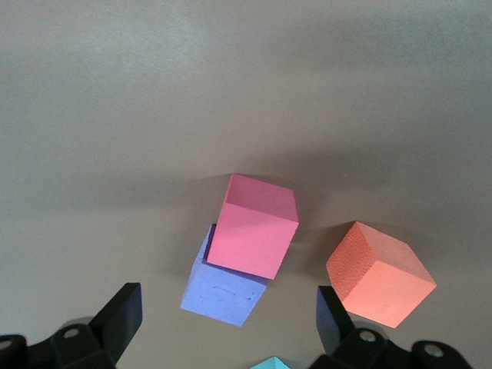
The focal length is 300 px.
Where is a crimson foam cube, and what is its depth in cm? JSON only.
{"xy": [258, 222], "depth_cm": 23.1}
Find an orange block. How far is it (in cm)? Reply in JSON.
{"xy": [381, 280], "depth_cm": 25.0}
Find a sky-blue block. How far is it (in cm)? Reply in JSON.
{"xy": [221, 294], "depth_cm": 26.4}
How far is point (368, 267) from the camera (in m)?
0.246
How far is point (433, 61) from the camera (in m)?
0.229
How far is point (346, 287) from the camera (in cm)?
26.5
